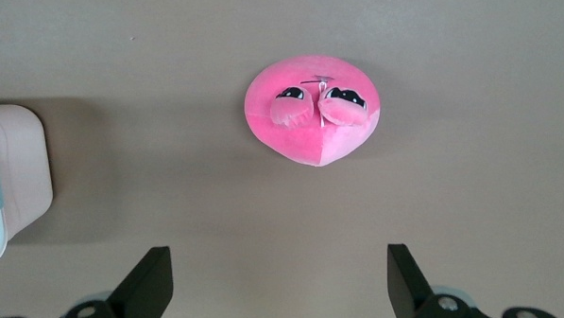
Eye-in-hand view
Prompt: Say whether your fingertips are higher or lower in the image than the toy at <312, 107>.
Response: Lower.

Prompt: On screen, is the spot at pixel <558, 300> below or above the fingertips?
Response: Below.

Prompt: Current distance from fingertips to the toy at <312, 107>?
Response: About 10 inches.

